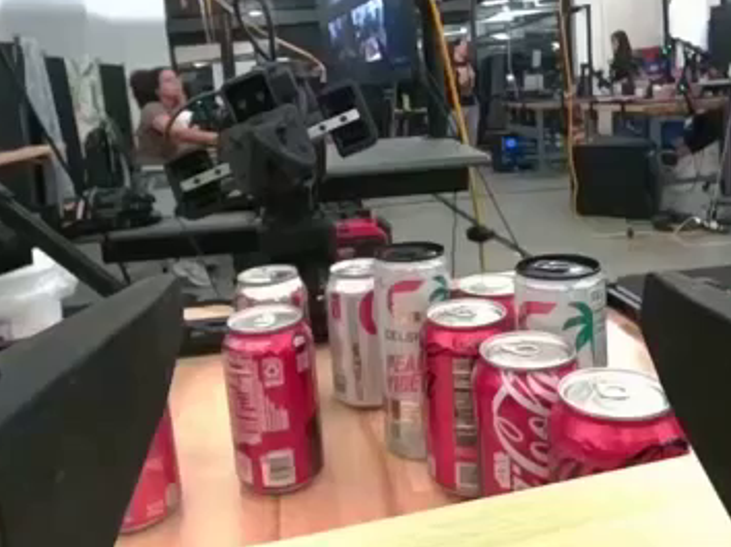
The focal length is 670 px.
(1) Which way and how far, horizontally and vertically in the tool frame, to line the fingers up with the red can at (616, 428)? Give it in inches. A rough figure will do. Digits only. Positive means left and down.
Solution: [-4, 6]
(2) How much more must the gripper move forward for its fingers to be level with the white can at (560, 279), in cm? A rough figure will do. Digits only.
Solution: 27
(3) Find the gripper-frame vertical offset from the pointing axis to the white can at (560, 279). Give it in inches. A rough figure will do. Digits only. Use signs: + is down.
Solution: 6
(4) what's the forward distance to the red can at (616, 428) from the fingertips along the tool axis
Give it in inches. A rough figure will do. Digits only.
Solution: 6
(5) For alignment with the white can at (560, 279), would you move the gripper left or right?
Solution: right
